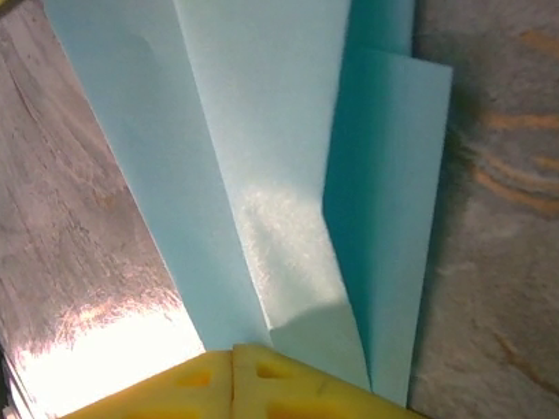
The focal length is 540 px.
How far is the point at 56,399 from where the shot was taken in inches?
9.21

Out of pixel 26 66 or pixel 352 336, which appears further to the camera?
pixel 26 66

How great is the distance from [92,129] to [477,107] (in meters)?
0.10

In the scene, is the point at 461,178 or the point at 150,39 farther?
the point at 150,39

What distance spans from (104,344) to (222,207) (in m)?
0.10

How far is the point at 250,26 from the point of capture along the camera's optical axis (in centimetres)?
6.9

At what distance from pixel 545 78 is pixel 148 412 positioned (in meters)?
0.06

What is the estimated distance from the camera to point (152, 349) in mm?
135

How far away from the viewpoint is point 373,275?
0.07 metres

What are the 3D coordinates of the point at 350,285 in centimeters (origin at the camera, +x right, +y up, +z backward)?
(0.9, -1.0, -7.2)

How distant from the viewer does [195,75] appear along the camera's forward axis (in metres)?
0.08

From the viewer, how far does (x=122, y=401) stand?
73 millimetres

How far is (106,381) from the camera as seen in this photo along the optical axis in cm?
17.2

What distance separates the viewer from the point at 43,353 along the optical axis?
0.23 metres

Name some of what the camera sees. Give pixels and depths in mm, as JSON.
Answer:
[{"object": "paper", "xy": [254, 91], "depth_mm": 72}]

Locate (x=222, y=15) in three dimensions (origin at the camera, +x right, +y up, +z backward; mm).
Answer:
(-8, 26, -71)

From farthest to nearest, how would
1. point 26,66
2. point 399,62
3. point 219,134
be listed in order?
1. point 26,66
2. point 219,134
3. point 399,62

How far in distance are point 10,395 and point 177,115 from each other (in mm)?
330
